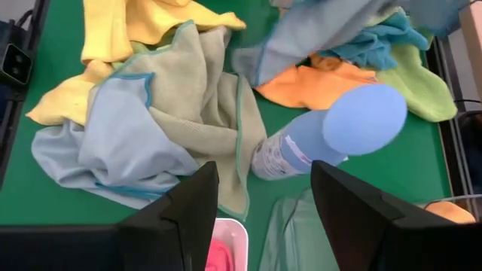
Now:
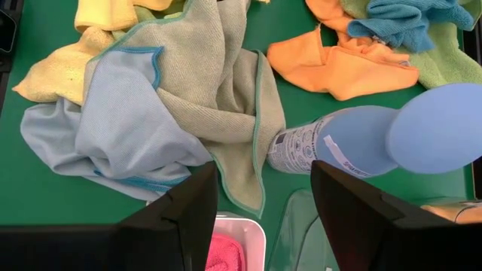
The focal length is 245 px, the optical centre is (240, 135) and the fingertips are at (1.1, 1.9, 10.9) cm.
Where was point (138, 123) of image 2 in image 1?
[133, 136]
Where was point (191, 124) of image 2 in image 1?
[179, 137]
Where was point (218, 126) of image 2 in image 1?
[204, 138]
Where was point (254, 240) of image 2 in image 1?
[241, 244]
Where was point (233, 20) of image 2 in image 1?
[213, 49]
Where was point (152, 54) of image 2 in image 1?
[144, 79]
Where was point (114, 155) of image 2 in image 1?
[112, 165]
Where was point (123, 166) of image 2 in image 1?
[119, 174]
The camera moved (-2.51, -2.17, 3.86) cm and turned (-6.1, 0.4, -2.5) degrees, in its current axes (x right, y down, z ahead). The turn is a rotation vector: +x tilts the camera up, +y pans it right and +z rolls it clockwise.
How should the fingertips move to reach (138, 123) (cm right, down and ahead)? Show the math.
In image 1: (133, 136)
Lens distortion: small
Without the rotation = (133, 136) rotated by (6.1, -0.4, 2.5) degrees = (131, 105)
Disparity in y = 105 - 123 = -18 px
Pixels from centre = 105 - 135 = -30 px
Depth = (focal length * move down - pixels from centre * move ahead) / disparity = (245 * (-2.17) - (-30) * 3.86) / (-18) = (-531.65 - (-115.8)) / (-18) = -415.85 / (-18) = 23.1 cm
Right of the camera = (x - centre x) * depth / focal length = (138 - 240) * 23.1 / 245 = -9.6 cm
Down from the camera = (y - centre y) * depth / focal length = (123 - 135) * 23.1 / 245 = -1.1 cm
From the fingertips = (right, down, depth) - fingertips = (-9.6, -1.1, 23.1) - (1.1, 1.9, 10.9) = (-10.7, -3.0, 12.2) cm
Would the fingertips close on that exact spot? no
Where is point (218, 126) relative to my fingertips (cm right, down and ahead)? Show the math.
In image 1: (204, 138)
Lens distortion: small
Without the rotation = (204, 138) rotated by (6.1, -0.4, 2.5) degrees = (203, 110)
Disparity in y = 110 - 126 = -16 px
Pixels from centre = 110 - 135 = -25 px
Depth = (focal length * move down - pixels from centre * move ahead) / disparity = (245 * (-2.17) - (-25) * 3.86) / (-16) = (-531.65 - (-96.5)) / (-16) = -435.15 / (-16) = 27.2 cm
Right of the camera = (x - centre x) * depth / focal length = (218 - 240) * 27.2 / 245 = -2.4 cm
Down from the camera = (y - centre y) * depth / focal length = (126 - 135) * 27.2 / 245 = -1.0 cm
From the fingertips = (right, down, depth) - fingertips = (-2.4, -1.0, 27.2) - (1.1, 1.9, 10.9) = (-3.5, -2.9, 16.3) cm
Would the fingertips close on that exact spot? no
